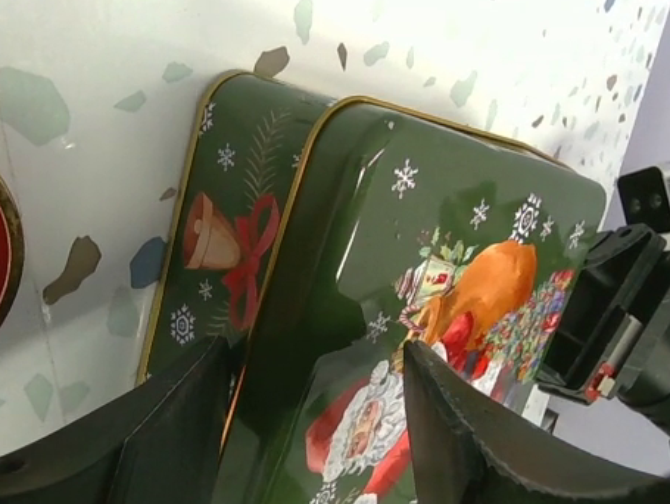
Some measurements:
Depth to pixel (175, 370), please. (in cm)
about 12 cm
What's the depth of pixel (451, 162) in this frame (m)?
about 0.15 m
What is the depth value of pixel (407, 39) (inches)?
about 8 in
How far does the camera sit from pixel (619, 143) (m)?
about 0.48 m
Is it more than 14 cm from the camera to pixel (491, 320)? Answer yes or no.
yes
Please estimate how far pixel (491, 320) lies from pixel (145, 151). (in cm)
about 13 cm
